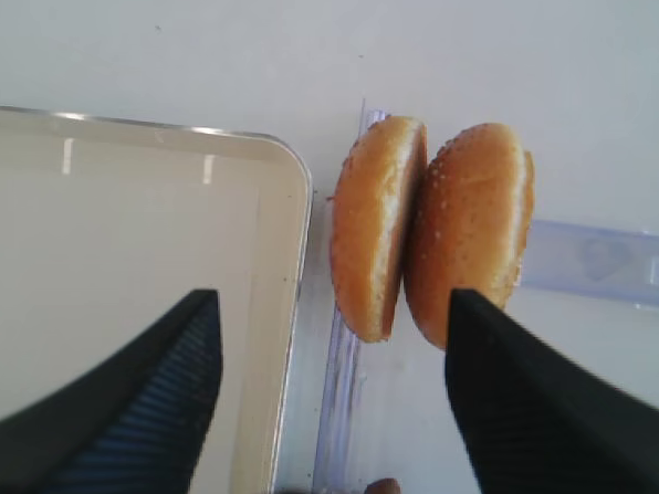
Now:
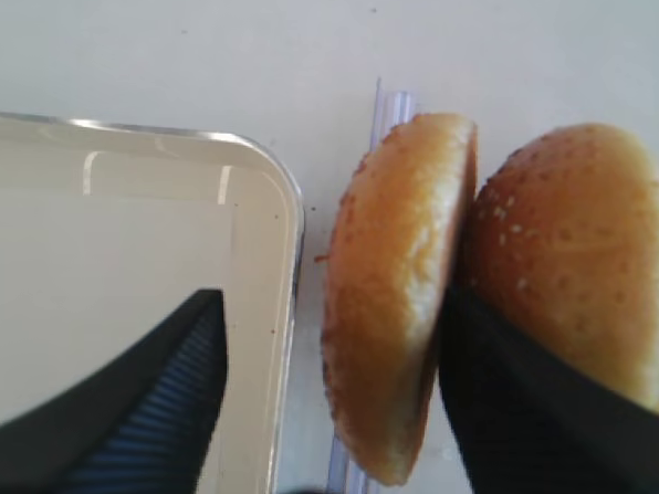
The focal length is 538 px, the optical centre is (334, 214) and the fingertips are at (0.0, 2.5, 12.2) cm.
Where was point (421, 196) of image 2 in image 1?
[390, 151]
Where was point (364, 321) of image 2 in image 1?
[357, 221]
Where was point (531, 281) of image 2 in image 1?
[448, 201]
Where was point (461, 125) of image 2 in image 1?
[414, 121]
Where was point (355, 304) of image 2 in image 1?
[352, 212]
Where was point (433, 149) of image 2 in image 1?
[397, 129]
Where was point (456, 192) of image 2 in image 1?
[409, 151]
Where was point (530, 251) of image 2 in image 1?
[448, 186]
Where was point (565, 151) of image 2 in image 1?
[470, 135]
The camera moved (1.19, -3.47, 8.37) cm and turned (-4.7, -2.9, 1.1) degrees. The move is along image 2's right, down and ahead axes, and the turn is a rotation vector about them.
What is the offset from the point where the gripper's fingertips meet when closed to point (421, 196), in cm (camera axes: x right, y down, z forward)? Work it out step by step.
In image 1: (390, 151)
Lens distortion: small
Corrected for the turn = (390, 151) rotated by (4.7, 2.9, -1.1) degrees = (417, 104)
Shift in y = 104 - 196 = -92 px
Pixels from centre = 104 - 214 = -110 px
Depth = (focal length × move down - pixels from centre × move ahead) / shift = (538 × (-3.47) - (-110) × 8.37) / (-92) = (-1866.86 - (-920.7)) / (-92) = -946.16 / (-92) = 10.3 cm
Right of the camera = (x - centre x) × depth / focal length = (421 - 334) × 10.3 / 538 = 1.7 cm
Down from the camera = (y - centre y) × depth / focal length = (196 - 214) × 10.3 / 538 = -0.3 cm
Offset = (right, down, depth) - fingertips = (1.7, -0.3, 10.3) - (0.0, 2.5, 12.2) = (1.7, -2.8, -1.9) cm
Would the fingertips close on that exact spot? no
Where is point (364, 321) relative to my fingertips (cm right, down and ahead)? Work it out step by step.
In image 1: (357, 221)
Lens distortion: small
Corrected for the turn = (357, 221) rotated by (4.7, 2.9, -1.1) degrees = (384, 176)
Shift in y = 176 - 321 = -145 px
Pixels from centre = 176 - 214 = -38 px
Depth = (focal length × move down - pixels from centre × move ahead) / shift = (538 × (-3.47) - (-38) × 8.37) / (-145) = (-1866.86 - (-318.06)) / (-145) = -1548.8 / (-145) = 10.7 cm
Right of the camera = (x - centre x) × depth / focal length = (364 - 334) × 10.7 / 538 = 0.6 cm
Down from the camera = (y - centre y) × depth / focal length = (321 - 214) × 10.7 / 538 = 2.1 cm
Offset = (right, down, depth) - fingertips = (0.6, 2.1, 10.7) - (0.0, 2.5, 12.2) = (0.6, -0.4, -1.5) cm
Would the fingertips close on that exact spot? yes
